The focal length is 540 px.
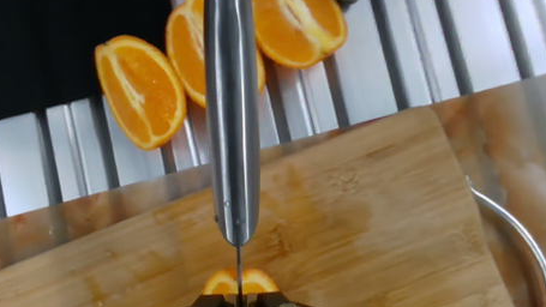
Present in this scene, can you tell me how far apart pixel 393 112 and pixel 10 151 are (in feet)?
0.859

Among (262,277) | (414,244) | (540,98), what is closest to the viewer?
(262,277)

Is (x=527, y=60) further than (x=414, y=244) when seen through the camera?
Yes

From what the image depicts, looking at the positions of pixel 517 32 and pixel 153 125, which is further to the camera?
pixel 517 32

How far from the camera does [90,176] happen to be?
0.364 m

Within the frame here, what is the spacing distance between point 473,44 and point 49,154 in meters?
0.293

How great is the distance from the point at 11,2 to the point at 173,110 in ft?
0.482

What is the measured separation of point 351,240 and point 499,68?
0.149 meters

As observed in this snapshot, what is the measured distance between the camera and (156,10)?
0.371 metres

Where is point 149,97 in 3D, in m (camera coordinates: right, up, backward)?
(-0.078, 0.035, -0.338)

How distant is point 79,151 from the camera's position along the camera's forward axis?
1.202 feet

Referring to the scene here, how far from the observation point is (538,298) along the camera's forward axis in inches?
13.56

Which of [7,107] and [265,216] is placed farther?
[7,107]

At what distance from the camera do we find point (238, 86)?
15.8 cm

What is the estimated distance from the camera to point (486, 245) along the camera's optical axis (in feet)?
1.100

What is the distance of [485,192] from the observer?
354 millimetres

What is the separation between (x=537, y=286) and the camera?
1.132 feet

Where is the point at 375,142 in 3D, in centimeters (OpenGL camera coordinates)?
(6.4, 0.7, -34.3)

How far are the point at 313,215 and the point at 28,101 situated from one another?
21.1cm

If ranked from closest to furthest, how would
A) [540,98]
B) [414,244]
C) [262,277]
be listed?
[262,277] → [414,244] → [540,98]

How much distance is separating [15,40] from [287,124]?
7.85 inches

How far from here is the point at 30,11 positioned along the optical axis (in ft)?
1.227

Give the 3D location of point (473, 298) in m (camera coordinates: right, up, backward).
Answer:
(0.120, -0.087, -0.332)
